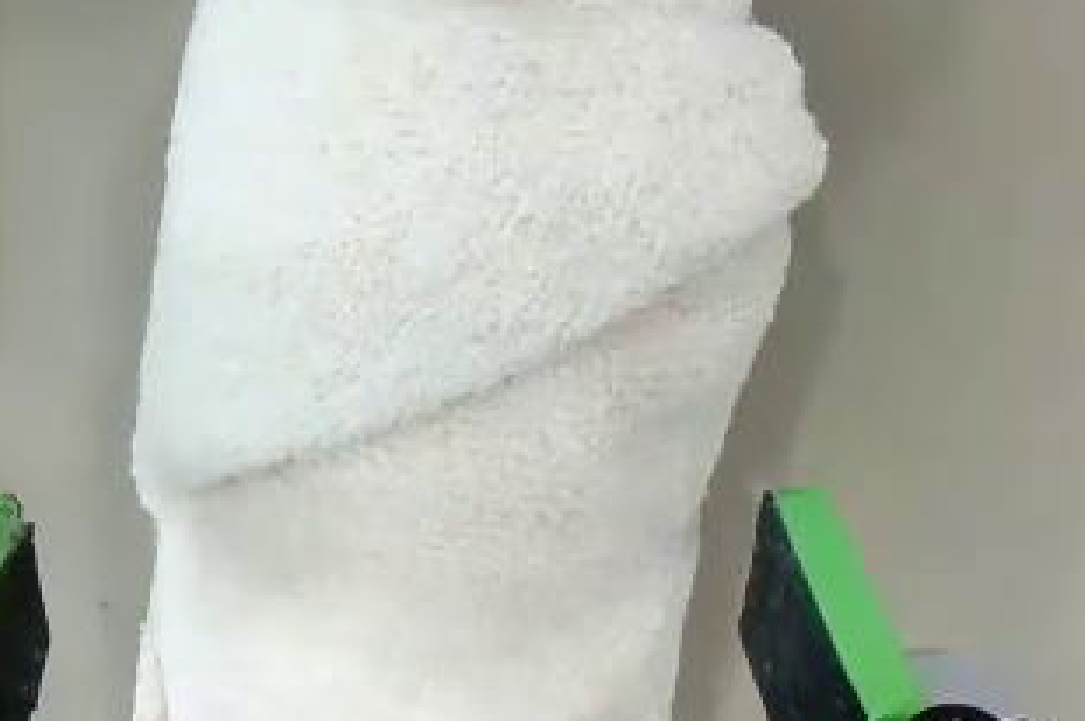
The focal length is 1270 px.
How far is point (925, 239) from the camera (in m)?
0.175
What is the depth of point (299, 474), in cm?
13.3
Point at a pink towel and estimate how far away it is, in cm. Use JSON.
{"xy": [470, 327], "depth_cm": 12.4}
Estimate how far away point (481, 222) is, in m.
0.122
